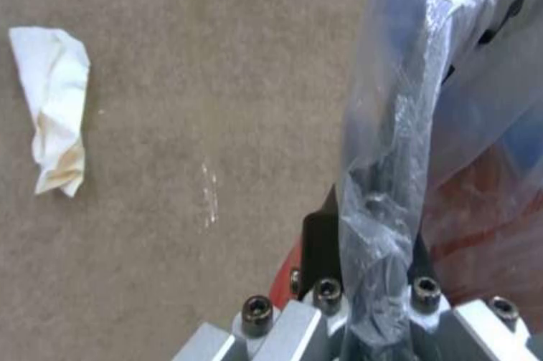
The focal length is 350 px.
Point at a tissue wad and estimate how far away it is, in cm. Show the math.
Position in the image: (52, 111)
Opposite edges: (46, 28), (73, 196)
Apparent size = √((73 − 46)² + (196 − 28)²) = 170 px
Physical size ≈ 21.4 cm
Depth = focal length × physical size / apparent size = 350 × 21.4 / 170 = 44.1 cm
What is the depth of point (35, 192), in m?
0.44
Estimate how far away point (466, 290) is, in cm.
21.7
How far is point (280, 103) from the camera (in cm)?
60.9
